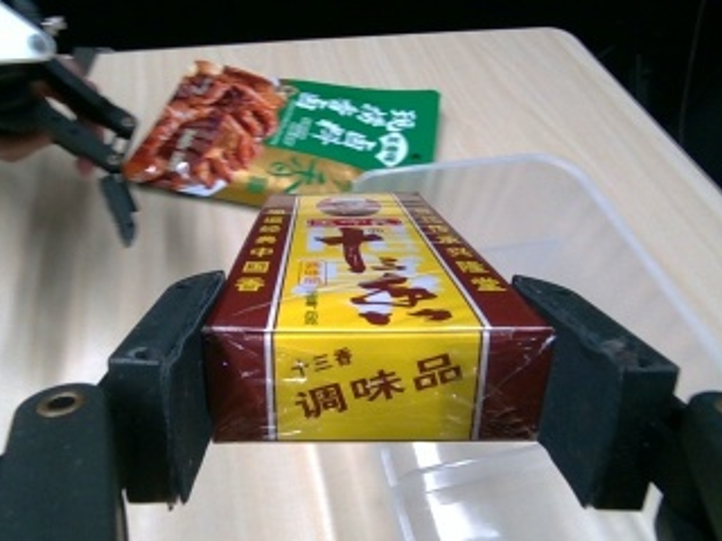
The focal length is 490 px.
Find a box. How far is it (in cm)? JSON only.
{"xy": [380, 343], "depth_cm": 7.9}
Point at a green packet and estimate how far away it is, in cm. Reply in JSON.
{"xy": [253, 136], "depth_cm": 39.0}
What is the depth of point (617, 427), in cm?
6.8
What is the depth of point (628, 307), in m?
0.248
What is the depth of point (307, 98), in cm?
42.4
